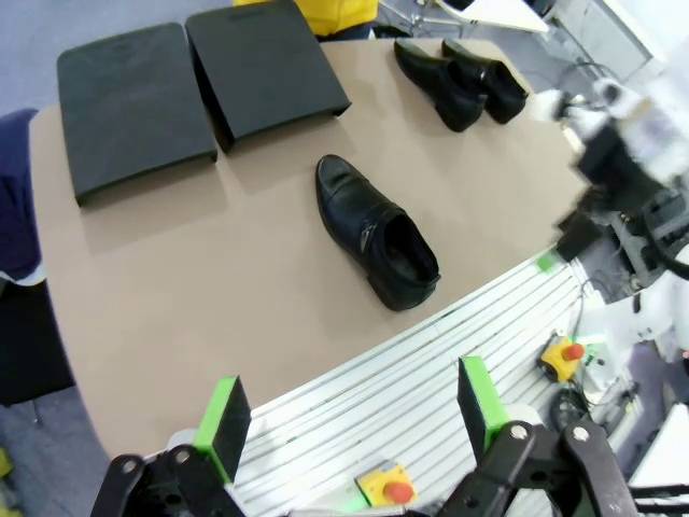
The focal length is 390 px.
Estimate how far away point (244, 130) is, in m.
0.54
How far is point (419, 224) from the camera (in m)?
0.66
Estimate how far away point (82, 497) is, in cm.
95.7
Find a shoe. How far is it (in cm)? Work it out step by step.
Position in the image: (377, 231)
Edges: (345, 250), (401, 207)
Size in the image = √((401 - 345)² + (250 - 207)²) = 71 px
Physical size ≈ 10.2 cm
Distance from the camera = focal length × physical size / size in the image = 390 × 10.2 / 71 = 56.0 cm
